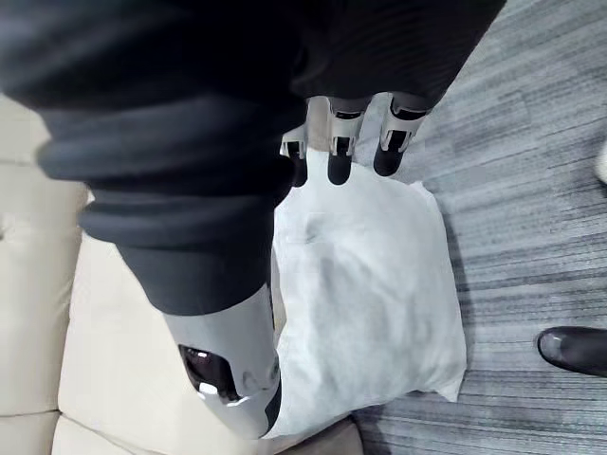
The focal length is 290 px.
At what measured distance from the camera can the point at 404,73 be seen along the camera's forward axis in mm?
70

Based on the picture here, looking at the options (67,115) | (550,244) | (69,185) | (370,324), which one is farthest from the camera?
(69,185)

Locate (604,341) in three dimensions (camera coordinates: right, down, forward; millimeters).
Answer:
(460, 154, 416)

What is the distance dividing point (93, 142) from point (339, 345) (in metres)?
0.347

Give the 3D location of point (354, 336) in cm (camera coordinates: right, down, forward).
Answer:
(7.3, 12.4, 36.0)

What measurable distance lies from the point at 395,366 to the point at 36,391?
0.744 m

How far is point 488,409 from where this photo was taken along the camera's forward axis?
482 mm

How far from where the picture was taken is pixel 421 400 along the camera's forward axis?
1.764ft

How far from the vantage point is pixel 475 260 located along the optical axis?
0.543 m

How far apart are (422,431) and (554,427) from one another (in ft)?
0.660

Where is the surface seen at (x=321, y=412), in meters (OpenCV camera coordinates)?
(0.030, 0.206, 0.339)

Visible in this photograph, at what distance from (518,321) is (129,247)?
61.5 centimetres

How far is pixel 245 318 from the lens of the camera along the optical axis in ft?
0.212

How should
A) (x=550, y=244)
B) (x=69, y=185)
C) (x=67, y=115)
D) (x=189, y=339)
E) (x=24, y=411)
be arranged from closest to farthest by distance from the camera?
(x=67, y=115) < (x=189, y=339) < (x=550, y=244) < (x=24, y=411) < (x=69, y=185)

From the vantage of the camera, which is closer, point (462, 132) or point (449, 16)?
point (449, 16)

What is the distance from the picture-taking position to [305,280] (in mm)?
361

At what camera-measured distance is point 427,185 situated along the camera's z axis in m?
0.627

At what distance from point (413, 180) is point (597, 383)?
460 mm

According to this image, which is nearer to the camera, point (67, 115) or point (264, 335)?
point (67, 115)

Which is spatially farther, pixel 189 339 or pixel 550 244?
pixel 550 244

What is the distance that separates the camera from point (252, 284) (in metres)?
0.064

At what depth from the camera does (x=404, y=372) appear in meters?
0.418

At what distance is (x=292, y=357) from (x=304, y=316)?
0.050 metres
